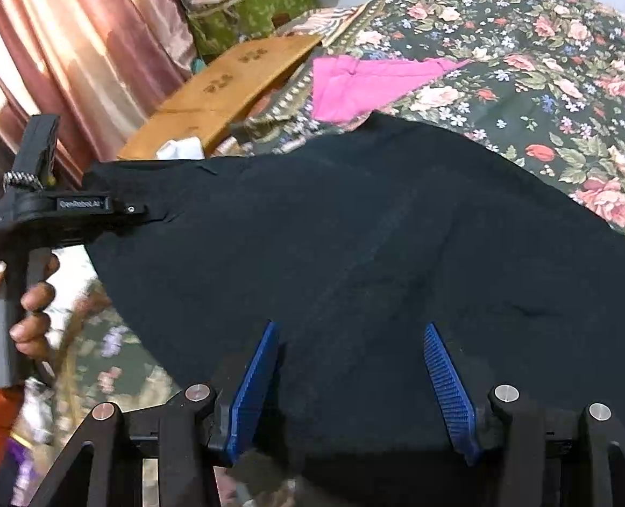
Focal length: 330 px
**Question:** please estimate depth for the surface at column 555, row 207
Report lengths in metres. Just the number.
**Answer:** 0.164

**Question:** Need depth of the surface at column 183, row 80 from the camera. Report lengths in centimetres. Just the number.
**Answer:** 149.5

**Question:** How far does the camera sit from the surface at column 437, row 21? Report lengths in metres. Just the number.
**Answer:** 0.504

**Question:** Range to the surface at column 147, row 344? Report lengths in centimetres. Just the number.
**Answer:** 15.9

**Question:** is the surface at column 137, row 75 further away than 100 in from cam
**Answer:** nope

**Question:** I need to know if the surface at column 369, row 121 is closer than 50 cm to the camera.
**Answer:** yep

